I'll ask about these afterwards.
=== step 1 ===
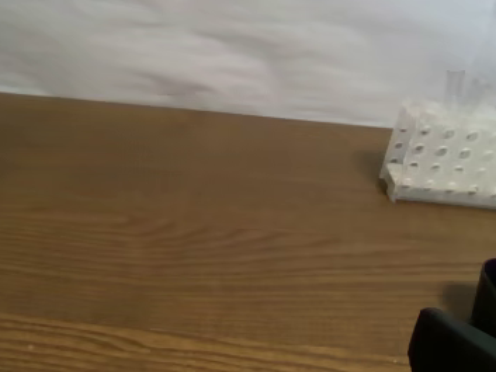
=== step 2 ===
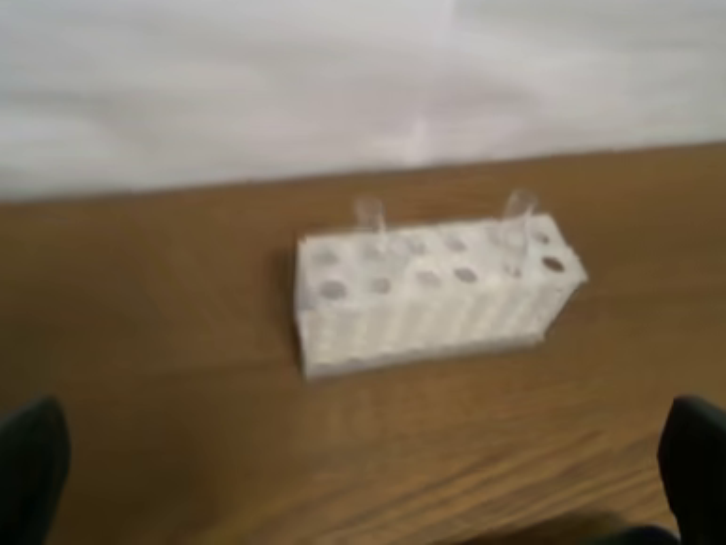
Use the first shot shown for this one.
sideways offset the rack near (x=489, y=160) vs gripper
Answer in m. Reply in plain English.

For the fingers to line up with the rack near (x=489, y=160), the hand should shift 0.266 meters to the right.

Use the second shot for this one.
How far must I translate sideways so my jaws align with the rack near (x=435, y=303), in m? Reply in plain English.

The lateral move that lines the hand up with the rack near (x=435, y=303) is 0.031 meters to the right.

